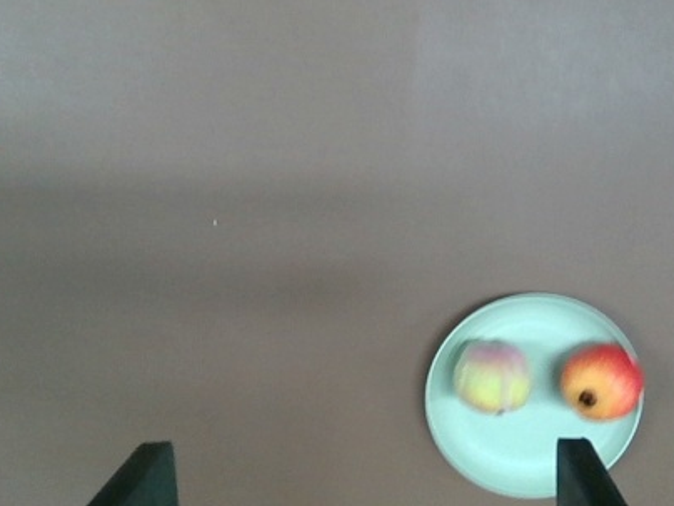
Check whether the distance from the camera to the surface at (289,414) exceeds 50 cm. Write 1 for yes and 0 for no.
1

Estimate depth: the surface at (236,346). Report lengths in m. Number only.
0.735

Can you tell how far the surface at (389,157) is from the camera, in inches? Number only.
25.9

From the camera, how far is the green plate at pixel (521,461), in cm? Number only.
69.8

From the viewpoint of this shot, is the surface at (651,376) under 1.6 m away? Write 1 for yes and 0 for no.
1

